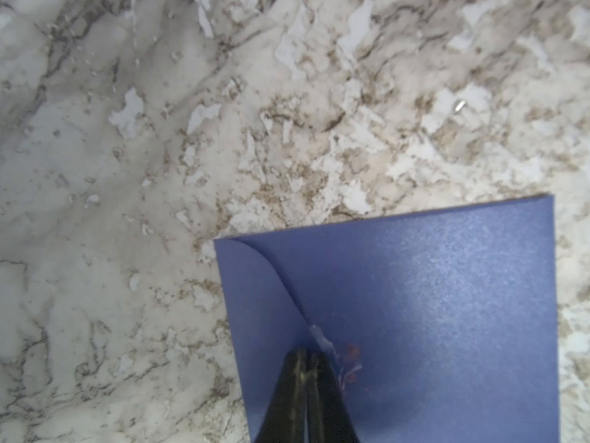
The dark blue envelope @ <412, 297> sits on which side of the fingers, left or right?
It's right for the dark blue envelope @ <412, 297>.
